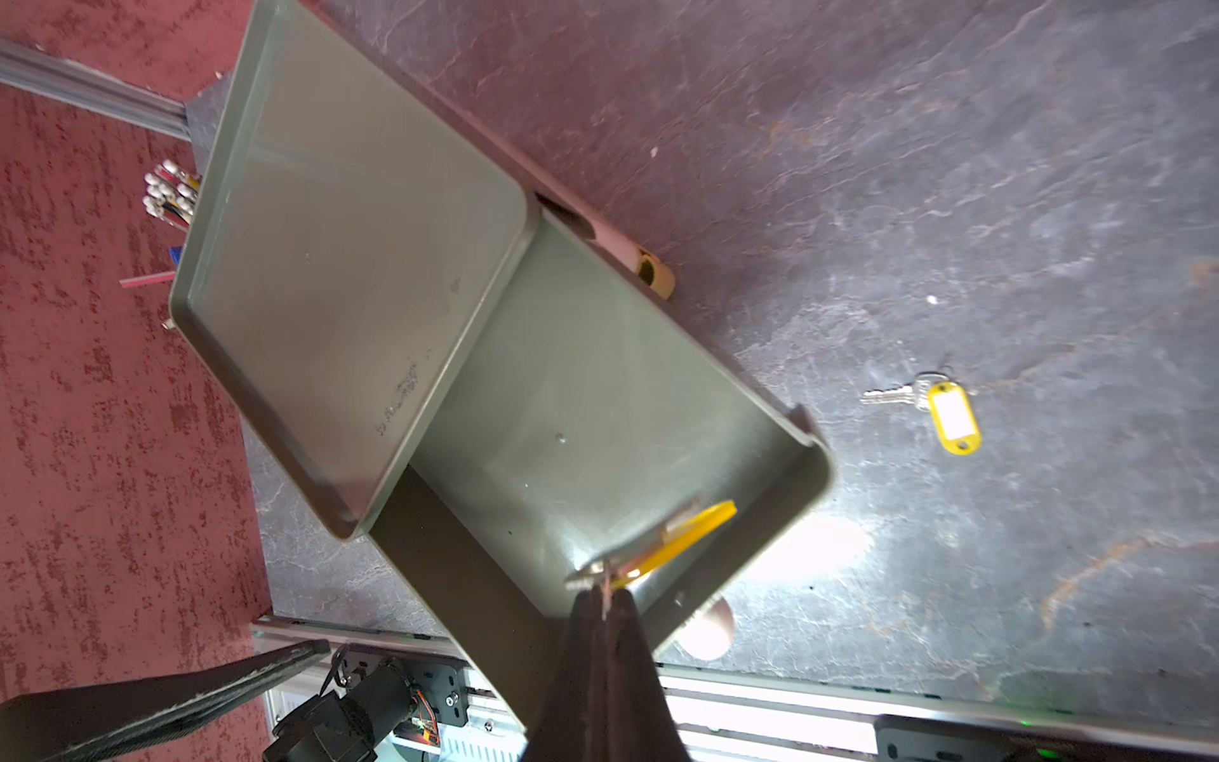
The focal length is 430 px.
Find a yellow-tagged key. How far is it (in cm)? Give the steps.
Pixel: (954, 419)
Endpoints: (940, 382), (966, 454)
Apparent size = √((966 − 940)² + (454 − 382)²) = 77 px
True size ≈ 5.0 cm
Distance from the camera = focal length × true size ÷ apparent size = 430 × 5.0 ÷ 77 = 27.9 cm
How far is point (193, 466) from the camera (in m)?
0.622
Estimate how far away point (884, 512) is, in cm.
32.0
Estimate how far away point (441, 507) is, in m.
0.282
